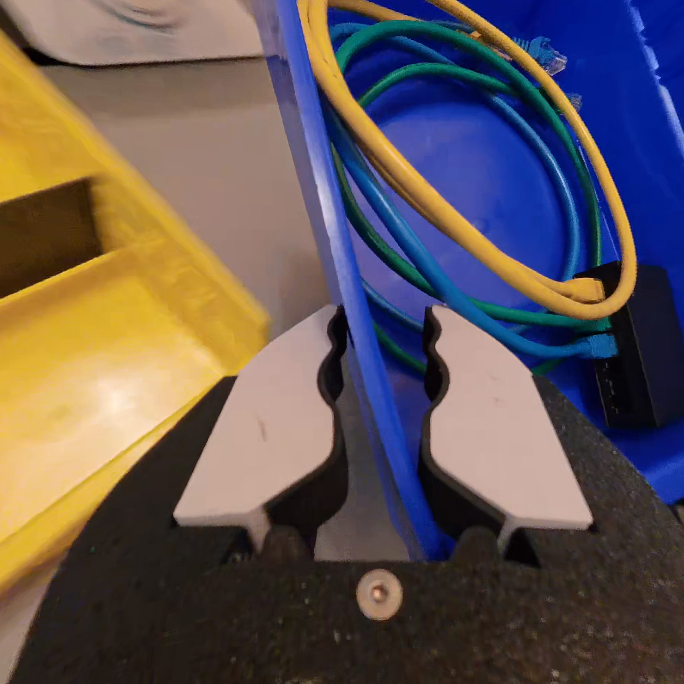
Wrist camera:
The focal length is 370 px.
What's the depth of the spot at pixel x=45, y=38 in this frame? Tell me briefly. Roughly 35.6 centimetres.
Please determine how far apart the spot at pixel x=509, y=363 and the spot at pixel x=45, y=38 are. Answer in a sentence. It's about 48.2 centimetres.
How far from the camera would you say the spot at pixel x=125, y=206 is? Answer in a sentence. That's 23.5 centimetres.
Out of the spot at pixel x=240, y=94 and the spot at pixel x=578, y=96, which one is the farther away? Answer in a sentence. The spot at pixel x=240, y=94 is the farther one.
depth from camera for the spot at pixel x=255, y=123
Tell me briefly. Close to 40.6 centimetres.
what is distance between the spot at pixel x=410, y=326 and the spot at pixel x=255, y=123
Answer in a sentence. I get 34.5 centimetres.
